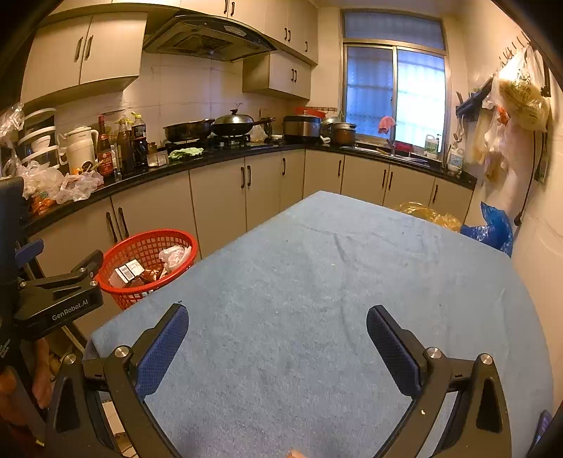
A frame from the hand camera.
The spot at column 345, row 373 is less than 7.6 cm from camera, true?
no
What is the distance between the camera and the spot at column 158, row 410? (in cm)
13.1 cm
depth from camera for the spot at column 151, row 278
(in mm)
350 mm
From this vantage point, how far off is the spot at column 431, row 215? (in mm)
852 mm
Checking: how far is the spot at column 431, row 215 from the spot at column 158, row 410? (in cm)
116.1 cm
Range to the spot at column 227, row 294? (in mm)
277 mm
